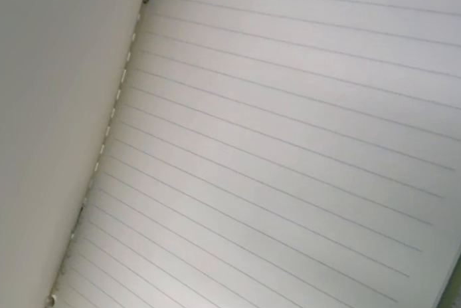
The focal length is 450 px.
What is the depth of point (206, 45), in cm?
20.9
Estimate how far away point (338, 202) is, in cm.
17.1
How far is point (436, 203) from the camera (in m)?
0.153
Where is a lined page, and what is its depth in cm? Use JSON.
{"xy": [350, 28], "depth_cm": 17.2}
